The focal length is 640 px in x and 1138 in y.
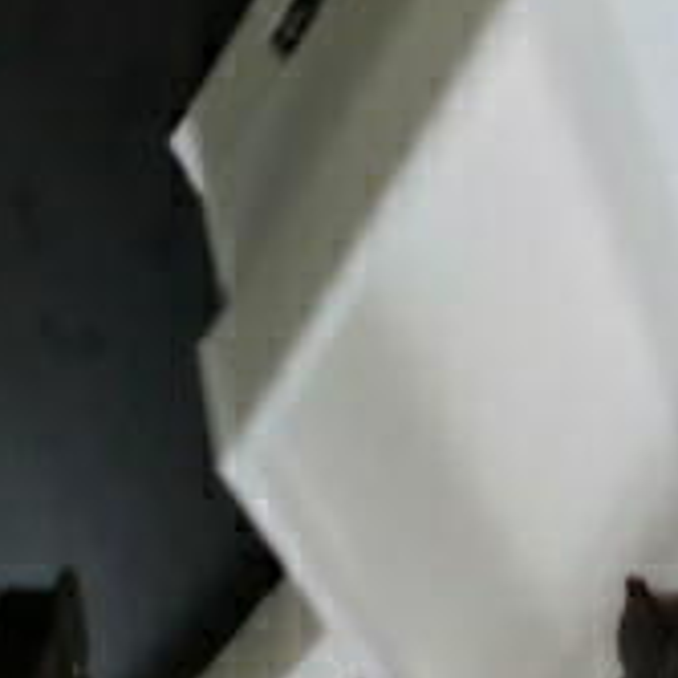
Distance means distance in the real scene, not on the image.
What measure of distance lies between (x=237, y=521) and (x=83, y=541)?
2.25 inches

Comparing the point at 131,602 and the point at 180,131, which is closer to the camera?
the point at 180,131

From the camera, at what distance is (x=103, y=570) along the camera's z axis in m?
0.239

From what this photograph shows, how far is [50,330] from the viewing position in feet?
0.695

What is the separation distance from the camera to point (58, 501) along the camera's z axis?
227 mm

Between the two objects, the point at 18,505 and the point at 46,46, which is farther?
the point at 18,505

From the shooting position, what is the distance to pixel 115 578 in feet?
0.792

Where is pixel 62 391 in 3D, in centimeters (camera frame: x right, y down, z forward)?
(-9.5, 1.0, 21.8)

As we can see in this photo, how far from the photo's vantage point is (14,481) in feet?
0.723

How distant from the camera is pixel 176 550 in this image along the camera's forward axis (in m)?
0.246

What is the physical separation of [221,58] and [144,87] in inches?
0.99

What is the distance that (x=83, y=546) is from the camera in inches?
9.22

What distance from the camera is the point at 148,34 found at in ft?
0.652

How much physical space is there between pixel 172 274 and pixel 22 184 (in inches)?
1.96

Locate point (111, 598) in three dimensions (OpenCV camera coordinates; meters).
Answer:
(-0.087, 0.056, 0.243)

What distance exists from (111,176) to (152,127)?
16 millimetres

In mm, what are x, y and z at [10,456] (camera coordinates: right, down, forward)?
(-114, 23, 218)

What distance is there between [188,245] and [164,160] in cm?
1.9

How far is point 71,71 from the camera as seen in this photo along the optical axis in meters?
0.195

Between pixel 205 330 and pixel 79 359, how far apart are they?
4.3 cm
